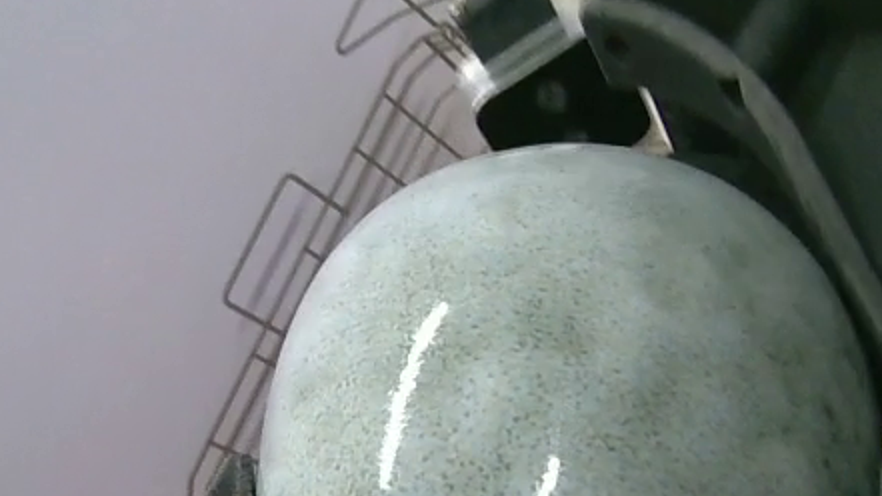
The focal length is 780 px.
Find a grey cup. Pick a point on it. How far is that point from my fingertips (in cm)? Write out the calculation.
Where the fingertips would meet: at (310, 483), depth ≈ 14.8 cm
Grey cup: at (569, 357), depth ≈ 8.6 cm
Ahead = object depth - fingertip depth = 8.6 - 14.8 = -6.2 cm
Right of the fingertips ≈ 3.2 cm
Down from the fingertips ≈ -2.4 cm
Total distance = √(ahead² + right² + down²) = √((-6.2)² + 3.2² + (-2.4)²) = 7.4 cm
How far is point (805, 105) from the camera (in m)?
0.122
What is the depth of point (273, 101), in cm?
69.0
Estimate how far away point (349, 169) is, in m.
0.736
